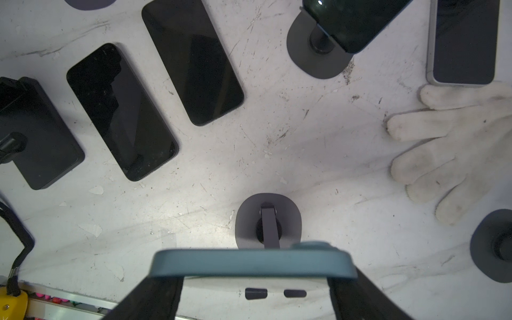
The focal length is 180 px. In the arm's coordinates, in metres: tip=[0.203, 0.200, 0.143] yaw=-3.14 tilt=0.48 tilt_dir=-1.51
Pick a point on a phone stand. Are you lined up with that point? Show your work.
Phone stand: at (267, 222)
Spot straight below the gripper: (256, 201)
Gap right in the picture ~ 0.012 m
Gap up in the picture ~ -0.015 m
Picture right, in the arm's axes = (cos(yaw), sin(yaw)) = (cos(-3.14), sin(-3.14)) = (-1.000, -0.002)
Picture up, in the arm's axes = (-sin(yaw), cos(yaw)) = (0.002, -1.000)
Move = gap right * picture right + gap up * picture up = 0.012 * (-1.000, -0.002) + (-0.015) * (0.002, -1.000) = (-0.012, 0.015) m
Goal = tip + move = (0.203, 0.200) + (-0.012, 0.015) = (0.191, 0.215) m
Length of the move = sqrt((-0.012)**2 + 0.015**2) = 0.019 m
Lined up (within 0.02 m)? 0.019 < 0.02, so yes
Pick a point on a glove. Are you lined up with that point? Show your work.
Glove: at (448, 150)
Spot straight below the gripper: (256, 201)
Gap right in the picture ~ 0.235 m
Gap up in the picture ~ 0.063 m
Picture right, in the arm's axes = (cos(yaw), sin(yaw)) = (cos(-3.14), sin(-3.14)) = (-1.000, -0.002)
Picture up, in the arm's axes = (-sin(yaw), cos(yaw)) = (0.002, -1.000)
Move = gap right * picture right + gap up * picture up = 0.235 * (-1.000, -0.002) + 0.063 * (0.002, -1.000) = (-0.235, -0.063) m
Goal = tip + move = (0.203, 0.200) + (-0.235, -0.063) = (-0.032, 0.137) m
Length of the move = sqrt((-0.235)**2 + (-0.063)**2) = 0.243 m
Lined up (within 0.02 m)? 0.243 >= 0.02, so no
